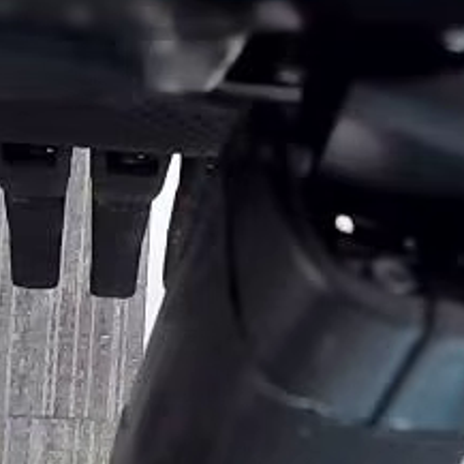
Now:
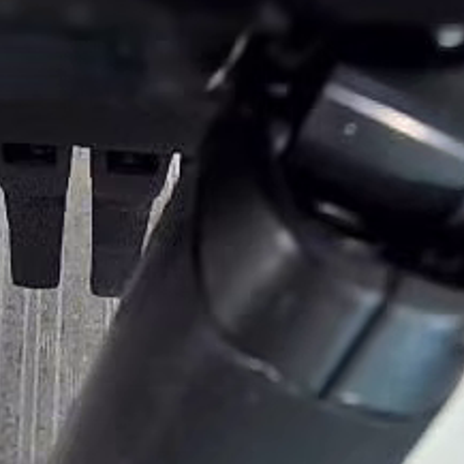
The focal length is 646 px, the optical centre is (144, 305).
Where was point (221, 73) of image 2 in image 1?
on the gripper
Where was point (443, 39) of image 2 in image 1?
on the gripper
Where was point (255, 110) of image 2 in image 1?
on the gripper
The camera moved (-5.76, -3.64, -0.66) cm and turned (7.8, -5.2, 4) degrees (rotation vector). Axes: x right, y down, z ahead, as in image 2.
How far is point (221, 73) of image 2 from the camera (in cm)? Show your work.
Match in image 1: it moves with the camera, so can't triangulate
Estimated depth ≈ 5.9 cm
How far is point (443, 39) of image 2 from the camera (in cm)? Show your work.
Match in image 1: it moves with the camera, so can't triangulate
Estimated depth ≈ 5.3 cm
